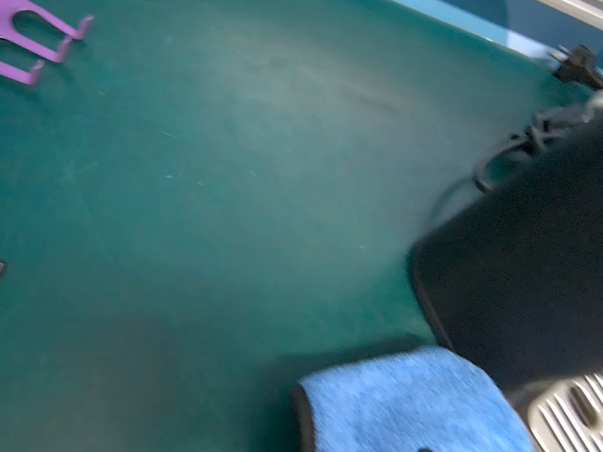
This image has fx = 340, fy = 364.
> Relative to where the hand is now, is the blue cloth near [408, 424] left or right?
right
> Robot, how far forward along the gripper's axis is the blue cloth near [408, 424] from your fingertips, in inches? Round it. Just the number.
2
